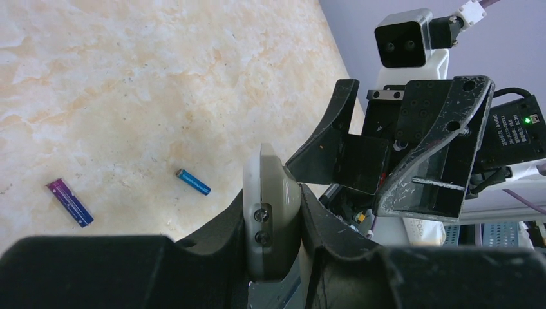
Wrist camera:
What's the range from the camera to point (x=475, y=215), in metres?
0.743 m.
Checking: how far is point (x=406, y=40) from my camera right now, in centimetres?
23.1 cm.
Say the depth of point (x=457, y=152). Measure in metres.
0.192 m.
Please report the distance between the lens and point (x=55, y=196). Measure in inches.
8.7 in.
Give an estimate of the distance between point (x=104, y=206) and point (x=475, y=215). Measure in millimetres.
858 mm.
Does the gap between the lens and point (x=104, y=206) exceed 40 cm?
No.
